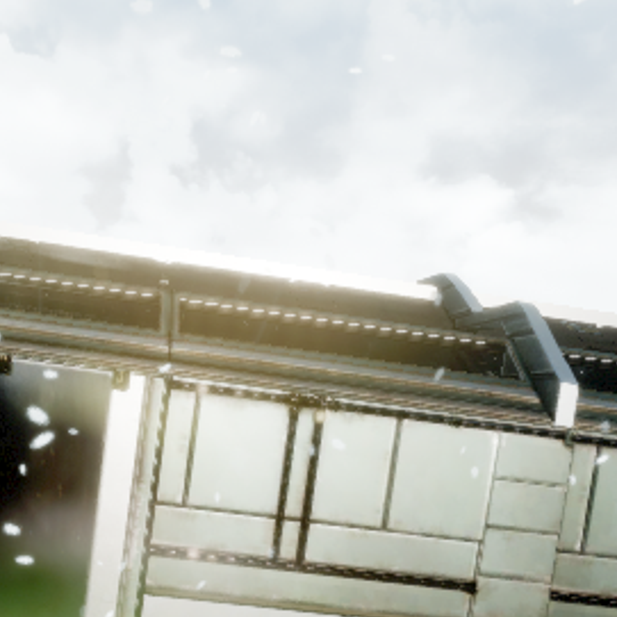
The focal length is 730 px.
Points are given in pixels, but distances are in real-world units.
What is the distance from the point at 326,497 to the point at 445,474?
107 cm

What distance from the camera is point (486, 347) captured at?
28.9 feet

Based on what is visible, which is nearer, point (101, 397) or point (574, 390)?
point (101, 397)

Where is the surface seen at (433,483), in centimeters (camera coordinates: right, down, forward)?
(106, 156, 656)

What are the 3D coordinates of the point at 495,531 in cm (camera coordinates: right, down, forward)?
(162, 201, 666)

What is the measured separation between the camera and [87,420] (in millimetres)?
5913

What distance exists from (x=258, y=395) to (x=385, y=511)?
152 cm

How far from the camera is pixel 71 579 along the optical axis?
5661mm

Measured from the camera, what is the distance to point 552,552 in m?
6.79

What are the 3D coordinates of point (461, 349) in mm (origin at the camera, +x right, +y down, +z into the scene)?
(1686, 567, 9128)

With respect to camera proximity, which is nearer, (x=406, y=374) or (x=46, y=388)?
(x=46, y=388)

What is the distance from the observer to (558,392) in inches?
290

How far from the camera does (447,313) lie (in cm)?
977

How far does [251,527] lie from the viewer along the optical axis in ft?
19.8

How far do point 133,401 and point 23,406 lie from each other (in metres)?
0.93

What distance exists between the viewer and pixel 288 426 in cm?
626

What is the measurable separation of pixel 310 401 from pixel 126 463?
1662 millimetres

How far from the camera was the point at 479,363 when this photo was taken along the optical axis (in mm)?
9012

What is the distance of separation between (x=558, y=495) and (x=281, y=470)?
2517mm

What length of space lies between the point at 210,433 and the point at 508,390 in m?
3.06
